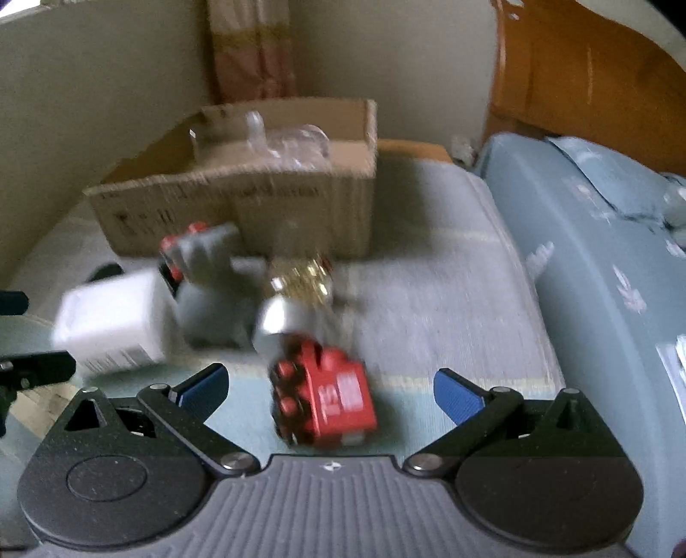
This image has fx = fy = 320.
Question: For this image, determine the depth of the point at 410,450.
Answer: The point at 410,450 has a depth from the camera of 0.152 m.

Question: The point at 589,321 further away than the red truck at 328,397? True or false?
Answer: true

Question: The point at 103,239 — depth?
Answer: Relative to the camera, the point at 103,239 sits at a depth of 0.287 m.

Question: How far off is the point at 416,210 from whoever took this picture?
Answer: The point at 416,210 lies at roughly 0.303 m from the camera.

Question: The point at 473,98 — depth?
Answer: The distance between the lens and the point at 473,98 is 0.949 m.

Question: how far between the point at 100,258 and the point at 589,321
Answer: The actual distance between the point at 100,258 and the point at 589,321 is close to 0.685 m.

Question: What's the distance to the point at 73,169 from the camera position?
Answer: In this image, the depth of the point at 73,169 is roughly 0.382 m.

